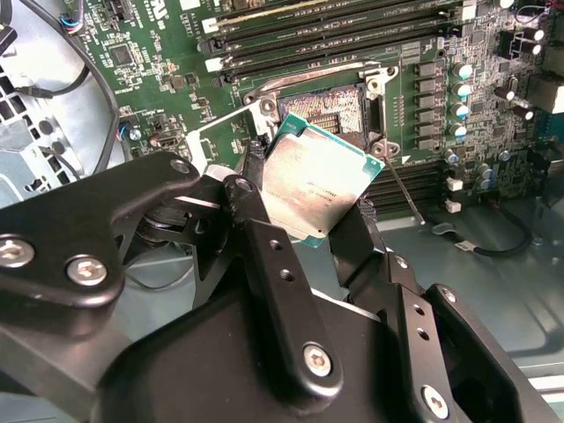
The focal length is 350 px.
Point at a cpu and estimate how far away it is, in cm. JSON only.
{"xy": [315, 179], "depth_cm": 14.3}
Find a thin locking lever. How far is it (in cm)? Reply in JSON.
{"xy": [406, 193], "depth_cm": 22.7}
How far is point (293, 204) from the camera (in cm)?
14.8
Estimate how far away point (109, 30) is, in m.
0.21
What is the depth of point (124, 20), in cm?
21.1
